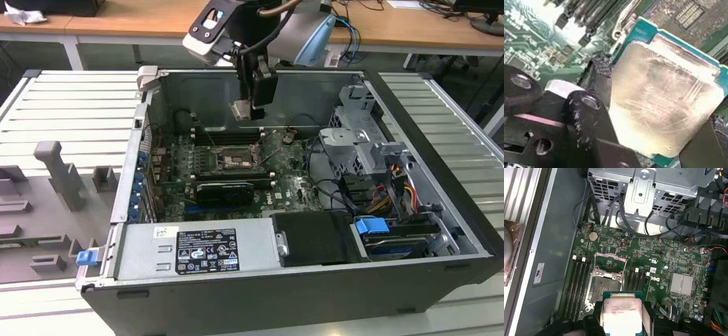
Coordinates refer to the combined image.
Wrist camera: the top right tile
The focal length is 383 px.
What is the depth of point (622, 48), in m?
0.137
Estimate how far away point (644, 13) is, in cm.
27.7
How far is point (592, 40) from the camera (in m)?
0.293
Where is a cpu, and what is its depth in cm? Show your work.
Position in the image: (666, 102)
Endpoints: (611, 68), (703, 122)
Apparent size = √((703 - 611)² + (122 - 68)²) = 107 px
Real size ≈ 4.2 cm
Distance from the camera = focal length · real size / apparent size = 383 · 4.2 / 107 = 15.0 cm
